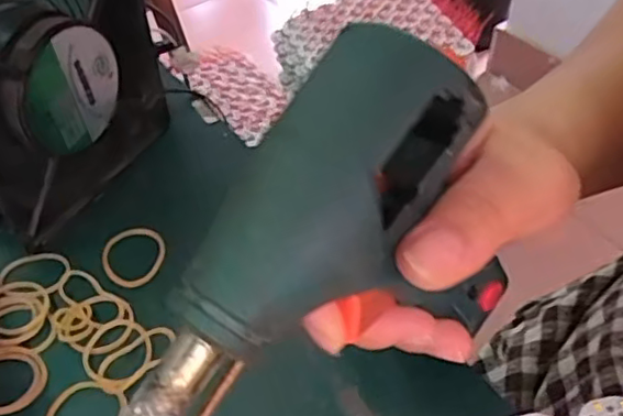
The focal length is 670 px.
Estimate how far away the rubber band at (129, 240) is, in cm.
32.7
